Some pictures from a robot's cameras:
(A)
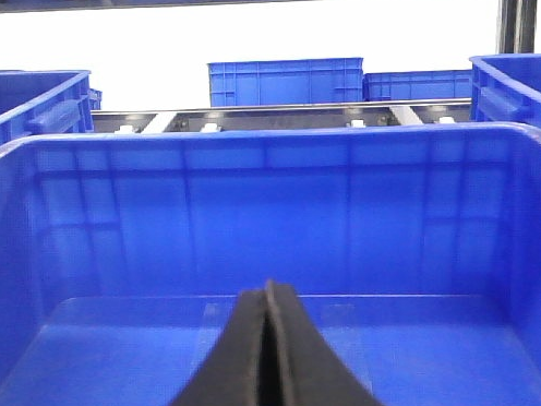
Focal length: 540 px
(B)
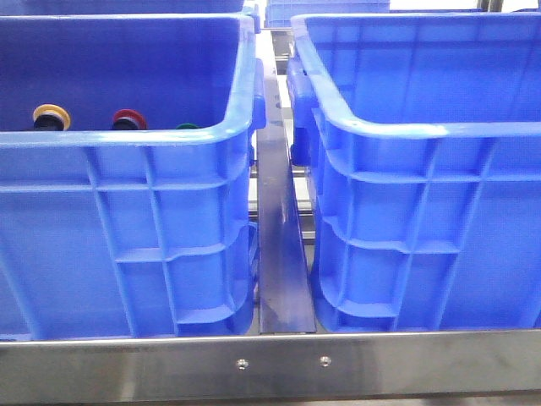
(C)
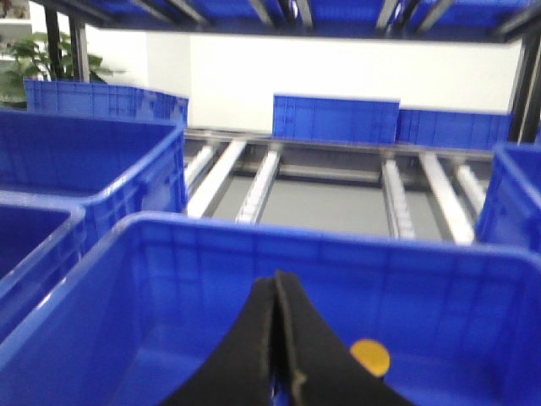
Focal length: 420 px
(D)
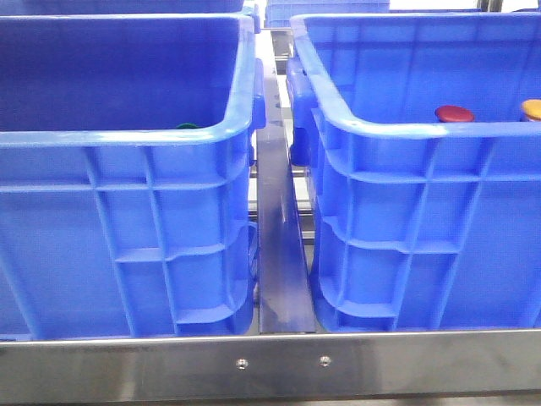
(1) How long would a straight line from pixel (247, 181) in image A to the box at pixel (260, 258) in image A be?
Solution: 3.0 in
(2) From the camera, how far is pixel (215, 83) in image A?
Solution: 58.0 in
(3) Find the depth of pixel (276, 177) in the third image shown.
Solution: 44.9 in
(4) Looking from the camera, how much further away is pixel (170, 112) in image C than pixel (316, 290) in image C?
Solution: 55.5 in
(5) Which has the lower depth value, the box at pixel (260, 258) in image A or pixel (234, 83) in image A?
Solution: the box at pixel (260, 258) in image A
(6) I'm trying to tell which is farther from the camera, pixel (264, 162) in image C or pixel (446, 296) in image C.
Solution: pixel (264, 162) in image C
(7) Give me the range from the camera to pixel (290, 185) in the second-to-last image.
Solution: 43.6 in
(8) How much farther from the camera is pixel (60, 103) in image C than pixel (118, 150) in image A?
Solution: 41.8 in
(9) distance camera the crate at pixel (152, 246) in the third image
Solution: 18.4 in
